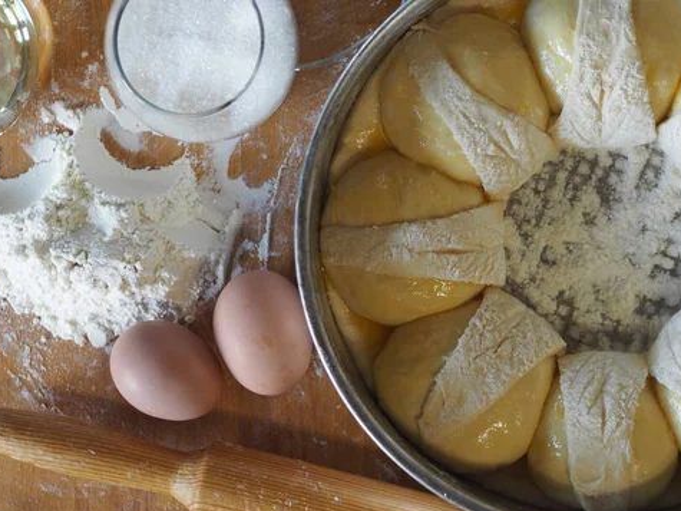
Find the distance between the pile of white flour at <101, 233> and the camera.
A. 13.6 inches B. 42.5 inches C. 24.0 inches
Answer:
C.
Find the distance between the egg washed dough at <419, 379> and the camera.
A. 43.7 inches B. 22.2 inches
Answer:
B.
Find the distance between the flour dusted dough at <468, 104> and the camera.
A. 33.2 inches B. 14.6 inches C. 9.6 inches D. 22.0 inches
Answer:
D.
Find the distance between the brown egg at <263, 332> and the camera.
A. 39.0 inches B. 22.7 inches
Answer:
B.
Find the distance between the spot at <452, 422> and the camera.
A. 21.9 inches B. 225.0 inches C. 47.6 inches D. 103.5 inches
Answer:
A.
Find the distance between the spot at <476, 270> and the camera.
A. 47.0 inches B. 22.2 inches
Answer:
B.
